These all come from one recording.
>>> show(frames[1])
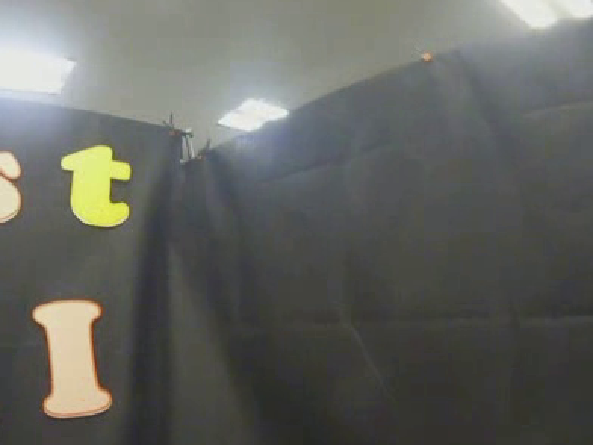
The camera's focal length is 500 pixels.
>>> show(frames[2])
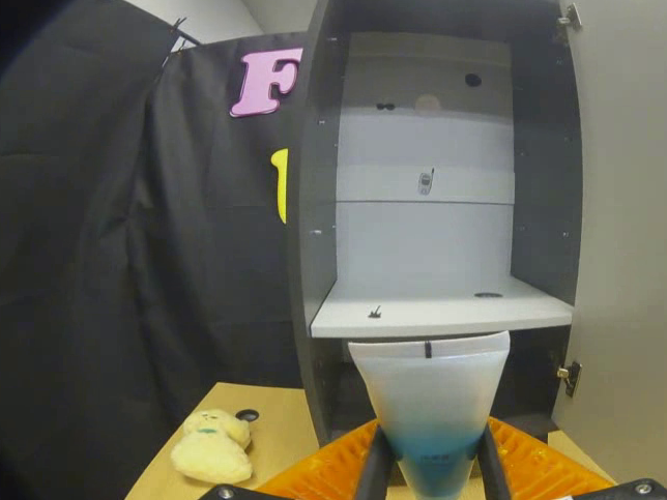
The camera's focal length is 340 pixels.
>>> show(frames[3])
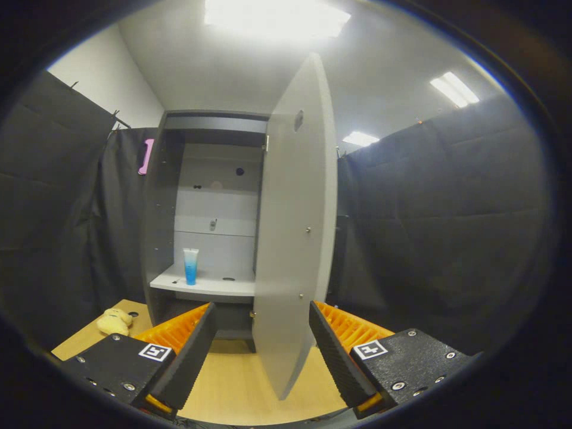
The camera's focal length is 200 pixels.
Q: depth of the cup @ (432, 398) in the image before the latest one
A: 3.8 inches
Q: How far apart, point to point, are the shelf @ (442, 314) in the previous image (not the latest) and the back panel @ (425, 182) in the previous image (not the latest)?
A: 12.6 inches
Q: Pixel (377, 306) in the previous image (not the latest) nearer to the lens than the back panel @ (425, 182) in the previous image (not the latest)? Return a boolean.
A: true
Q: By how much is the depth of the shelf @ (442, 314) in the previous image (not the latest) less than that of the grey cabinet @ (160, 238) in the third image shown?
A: 7.0 inches
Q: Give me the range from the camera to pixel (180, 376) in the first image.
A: 44.7 inches
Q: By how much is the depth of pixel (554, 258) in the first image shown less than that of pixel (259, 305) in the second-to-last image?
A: 8.7 inches
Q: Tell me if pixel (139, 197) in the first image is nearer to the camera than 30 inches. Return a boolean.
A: false
